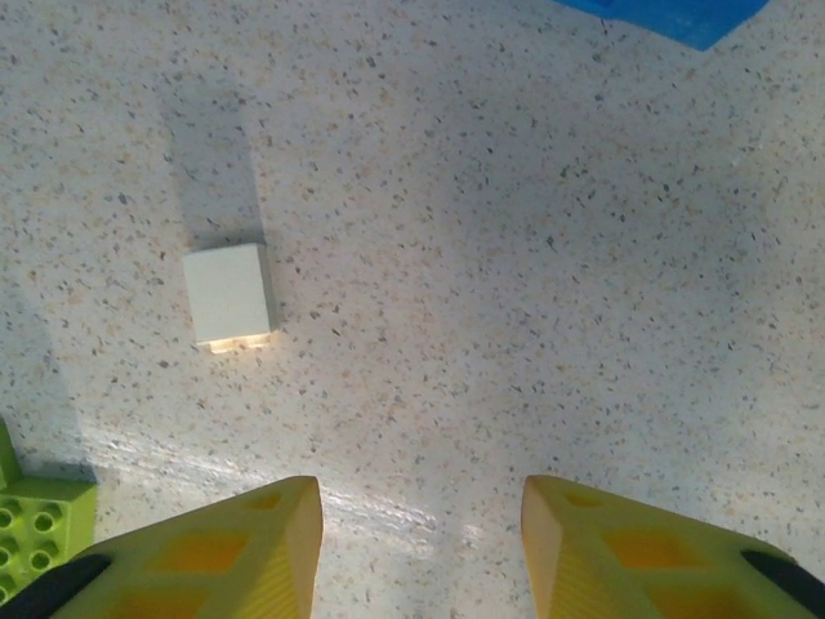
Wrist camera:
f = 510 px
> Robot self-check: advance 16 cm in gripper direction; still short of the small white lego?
Nope
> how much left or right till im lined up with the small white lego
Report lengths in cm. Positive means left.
7.9
